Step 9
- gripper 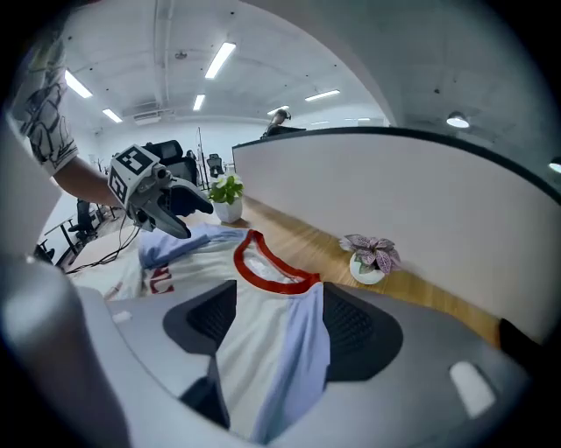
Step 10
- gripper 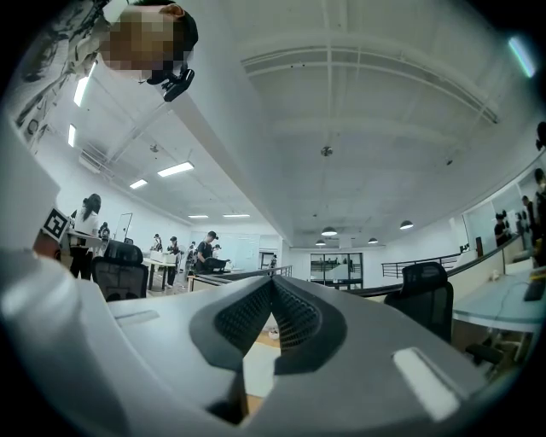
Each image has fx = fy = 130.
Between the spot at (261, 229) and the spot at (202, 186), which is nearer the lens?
The spot at (202, 186), I think.
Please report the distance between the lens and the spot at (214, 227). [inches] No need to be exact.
That's 238 inches.
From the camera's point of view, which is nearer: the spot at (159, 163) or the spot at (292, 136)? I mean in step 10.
Should be the spot at (292, 136).
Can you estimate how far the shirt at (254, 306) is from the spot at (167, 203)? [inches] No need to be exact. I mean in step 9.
Just about 10 inches.
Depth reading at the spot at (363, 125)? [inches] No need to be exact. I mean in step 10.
It's 76 inches away.
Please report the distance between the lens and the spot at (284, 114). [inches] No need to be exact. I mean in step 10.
Estimated at 80 inches.
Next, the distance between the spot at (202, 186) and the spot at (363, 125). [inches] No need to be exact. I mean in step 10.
That's roughly 208 inches.
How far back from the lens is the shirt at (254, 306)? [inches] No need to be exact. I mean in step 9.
I'd estimate 7 inches.
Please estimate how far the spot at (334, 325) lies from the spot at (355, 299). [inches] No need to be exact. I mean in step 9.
It comes to 1 inch.
